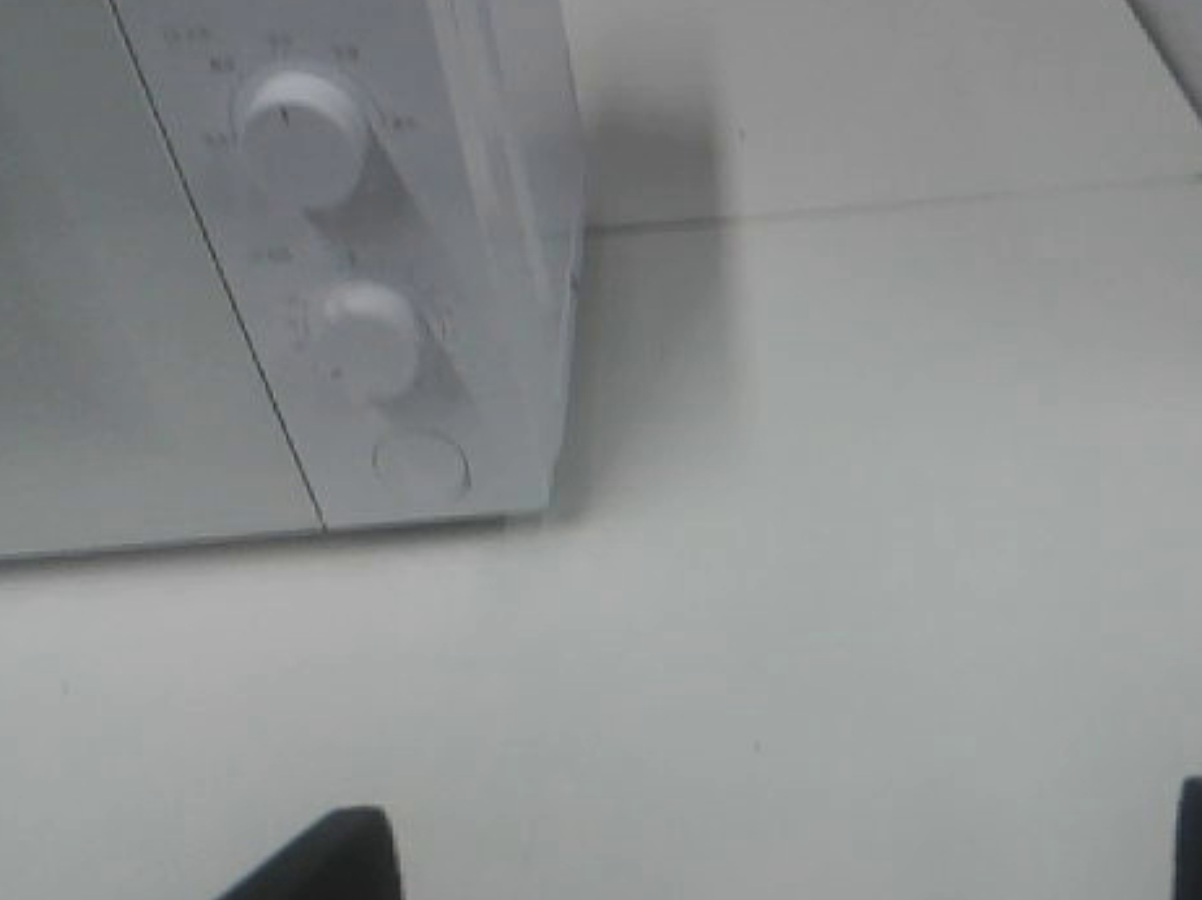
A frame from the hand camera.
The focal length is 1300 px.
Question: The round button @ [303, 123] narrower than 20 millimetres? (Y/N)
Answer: N

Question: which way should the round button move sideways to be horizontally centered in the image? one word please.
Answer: right

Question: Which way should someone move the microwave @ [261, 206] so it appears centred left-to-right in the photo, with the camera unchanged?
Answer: right

